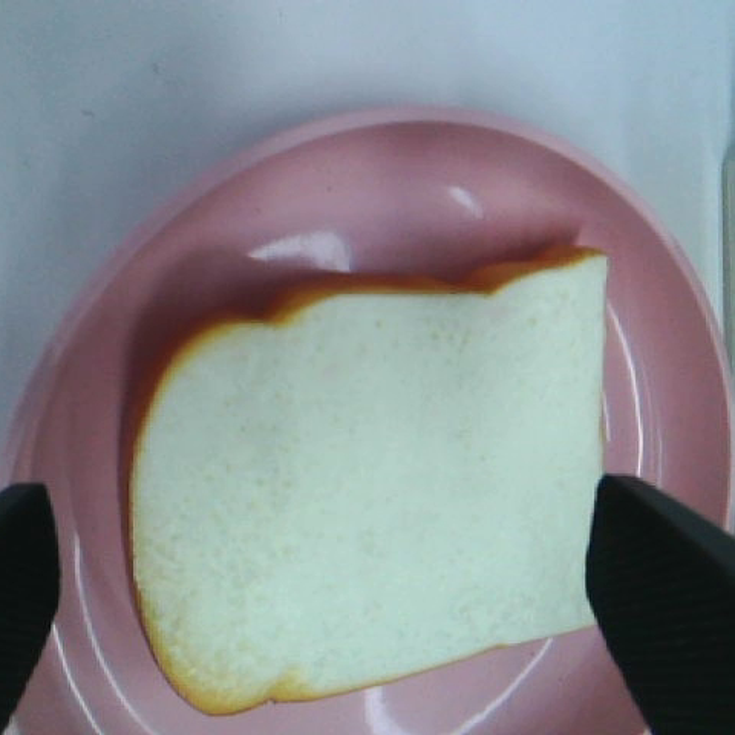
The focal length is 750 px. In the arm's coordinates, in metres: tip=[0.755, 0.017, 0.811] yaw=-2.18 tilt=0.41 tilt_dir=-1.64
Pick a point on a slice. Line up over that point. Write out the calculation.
Slice: at (371, 490)
Spot straight below the gripper: (234, 437)
Error right in the image ≈ 0.034 m
Error up in the image ≈ -0.016 m
Image right, in the arm's axes = (cos(yaw), sin(yaw)) = (cos(-2.18), sin(-2.18)) = (-0.572, -0.820)
Image up, in the arm's axes = (-sin(yaw), cos(yaw)) = (0.820, -0.572)
Move = error right × image right + error up × image up = 0.034 × (-0.572, -0.820) + (-0.016) × (0.820, -0.572) = (-0.033, -0.019) m
New position = tip + move = (0.755, 0.017) + (-0.033, -0.019) = (0.722, -0.002) m
Length of the move = √((-0.033)² + (-0.019)²) = 0.038 m
Lined up already (within 0.02 m)? 0.038 ≥ 0.02, so no
